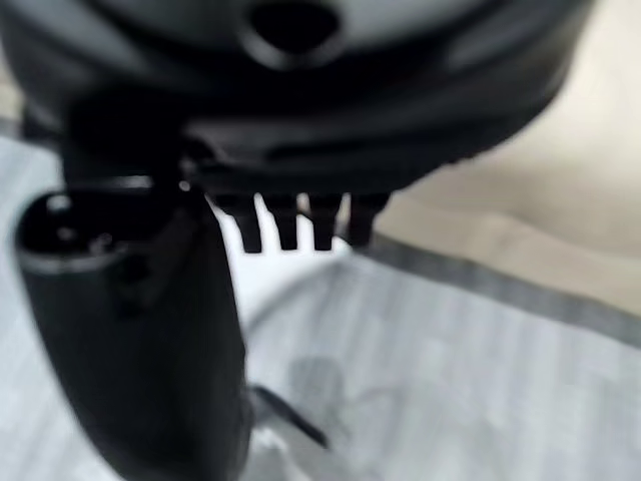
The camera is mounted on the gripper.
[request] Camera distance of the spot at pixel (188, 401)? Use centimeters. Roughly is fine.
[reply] 8
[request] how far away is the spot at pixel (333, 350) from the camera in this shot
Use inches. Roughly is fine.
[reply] 28
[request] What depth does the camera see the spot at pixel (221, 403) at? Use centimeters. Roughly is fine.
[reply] 9
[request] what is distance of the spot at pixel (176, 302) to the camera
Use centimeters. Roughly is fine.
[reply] 7
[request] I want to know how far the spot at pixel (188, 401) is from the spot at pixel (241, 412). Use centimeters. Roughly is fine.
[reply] 3
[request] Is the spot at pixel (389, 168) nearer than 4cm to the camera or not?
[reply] No.
